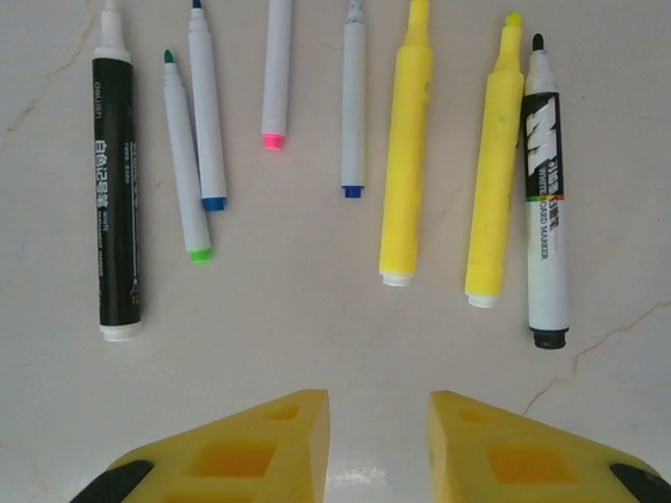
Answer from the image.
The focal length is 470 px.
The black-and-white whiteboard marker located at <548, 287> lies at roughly 19.8 cm from the camera.
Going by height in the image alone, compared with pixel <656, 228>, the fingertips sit lower.
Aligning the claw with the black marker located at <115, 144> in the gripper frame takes 10.4 cm to the left and 2.5 cm up.
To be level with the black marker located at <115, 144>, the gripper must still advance 11.2 cm.
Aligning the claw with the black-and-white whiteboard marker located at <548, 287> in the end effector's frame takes 7.2 cm to the right and 3.3 cm down.
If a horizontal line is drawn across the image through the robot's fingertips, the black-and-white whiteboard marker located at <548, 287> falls above it.
